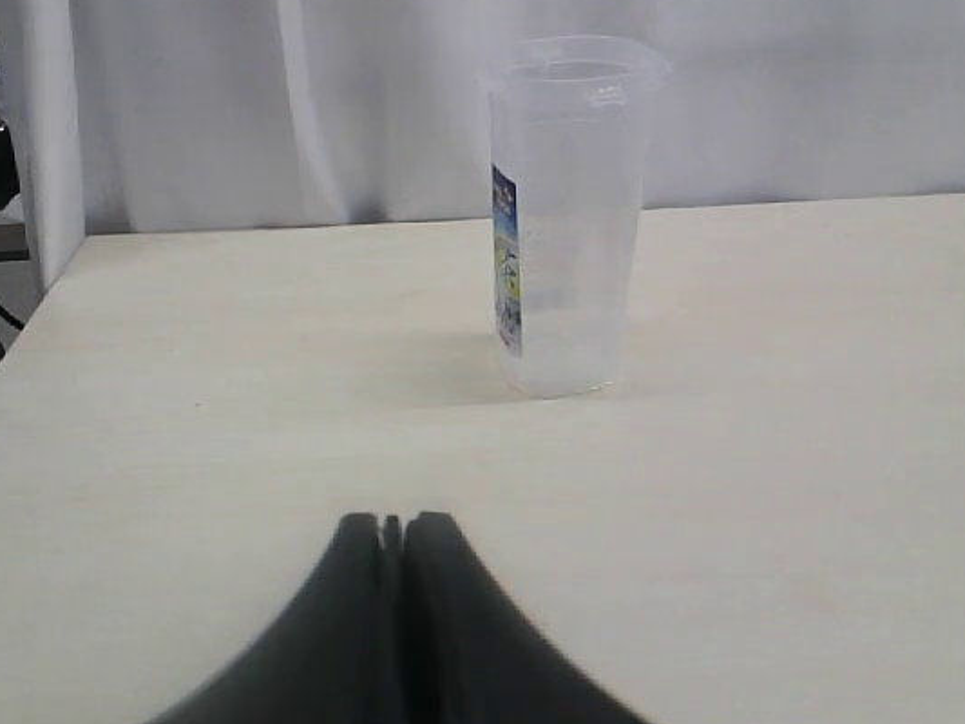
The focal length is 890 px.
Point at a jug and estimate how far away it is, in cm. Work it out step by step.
Location: (567, 207)
Edges: (524, 393), (585, 34)
Span in the image = √((585 - 524)² + (393 - 34)²) = 364 px
True span ≈ 18.3 cm
Distance from the camera = focal length × true span / span in the image = 890 × 18.3 / 364 = 44.7 cm
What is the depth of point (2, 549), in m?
0.399
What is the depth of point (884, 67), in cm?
62.7
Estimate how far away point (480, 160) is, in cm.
65.1
